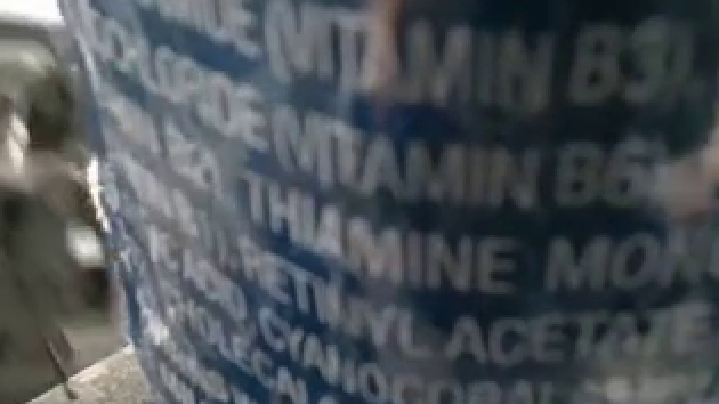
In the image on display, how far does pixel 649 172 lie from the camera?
1.82 inches

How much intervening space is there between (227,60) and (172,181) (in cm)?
1.2

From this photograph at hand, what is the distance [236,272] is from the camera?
5.5cm

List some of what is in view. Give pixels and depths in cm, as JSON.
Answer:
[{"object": "narrow printed side panel", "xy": [562, 281], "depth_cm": 4.9}]

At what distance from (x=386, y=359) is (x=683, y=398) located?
0.022m

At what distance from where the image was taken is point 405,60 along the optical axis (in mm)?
45

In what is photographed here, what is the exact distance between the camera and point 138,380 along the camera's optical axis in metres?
0.074

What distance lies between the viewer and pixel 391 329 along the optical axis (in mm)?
52

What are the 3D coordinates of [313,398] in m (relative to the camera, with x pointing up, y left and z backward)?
(-0.015, 0.003, -0.056)

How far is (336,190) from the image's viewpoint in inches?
1.96

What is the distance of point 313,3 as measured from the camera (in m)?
0.045

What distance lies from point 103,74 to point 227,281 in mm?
18

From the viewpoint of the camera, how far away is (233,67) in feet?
0.161

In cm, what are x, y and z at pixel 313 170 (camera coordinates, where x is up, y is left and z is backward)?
(0.2, 0.3, -5.0)
